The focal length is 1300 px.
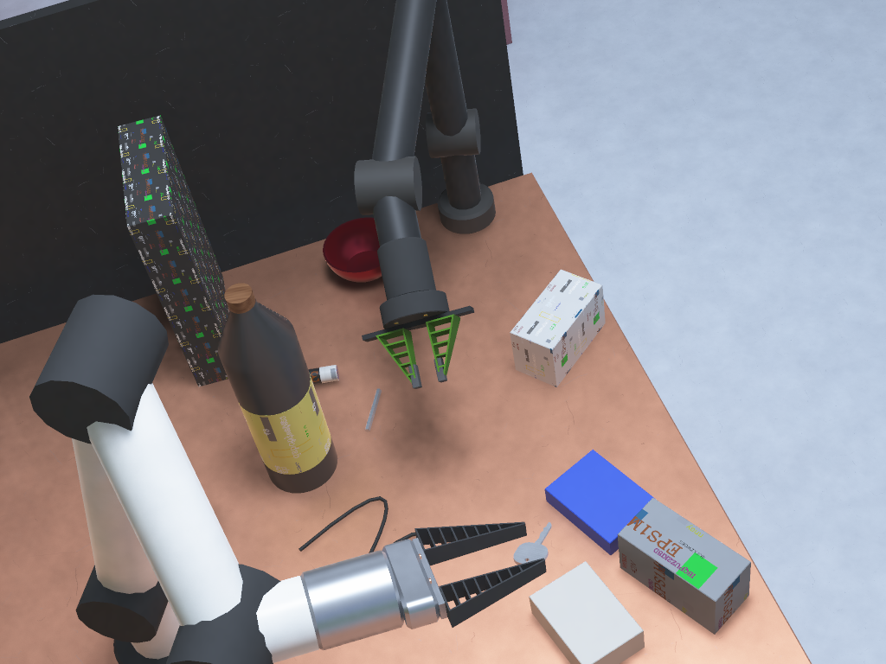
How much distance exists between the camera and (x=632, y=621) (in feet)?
4.482

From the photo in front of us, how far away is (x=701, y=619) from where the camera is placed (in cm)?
138.3

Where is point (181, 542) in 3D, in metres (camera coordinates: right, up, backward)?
(-0.214, -0.172, -1.063)

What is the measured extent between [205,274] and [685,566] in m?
0.705

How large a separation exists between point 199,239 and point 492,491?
1.665 feet

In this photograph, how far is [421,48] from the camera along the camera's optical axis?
1.486m

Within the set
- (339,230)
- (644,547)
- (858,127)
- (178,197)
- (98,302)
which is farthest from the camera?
(858,127)

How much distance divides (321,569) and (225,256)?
93.1 centimetres

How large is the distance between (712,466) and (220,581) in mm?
1394

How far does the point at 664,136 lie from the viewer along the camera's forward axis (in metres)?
2.900

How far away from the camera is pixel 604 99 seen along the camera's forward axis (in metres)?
3.013

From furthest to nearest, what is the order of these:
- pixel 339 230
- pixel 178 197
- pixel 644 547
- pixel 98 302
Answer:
pixel 339 230 > pixel 178 197 > pixel 644 547 > pixel 98 302

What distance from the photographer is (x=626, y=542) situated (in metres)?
1.397

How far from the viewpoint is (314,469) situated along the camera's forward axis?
1.560 meters

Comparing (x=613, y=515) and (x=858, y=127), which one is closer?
(x=613, y=515)

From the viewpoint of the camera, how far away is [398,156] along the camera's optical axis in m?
1.445

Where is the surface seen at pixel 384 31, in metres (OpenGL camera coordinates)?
(-0.079, 0.409, -1.770)

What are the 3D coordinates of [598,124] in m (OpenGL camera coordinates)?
(0.353, 0.471, -2.957)

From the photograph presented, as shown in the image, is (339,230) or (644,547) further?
(339,230)

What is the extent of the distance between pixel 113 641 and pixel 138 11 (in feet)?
2.537

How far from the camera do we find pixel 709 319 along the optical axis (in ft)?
8.292

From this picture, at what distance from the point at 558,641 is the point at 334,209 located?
0.826 m
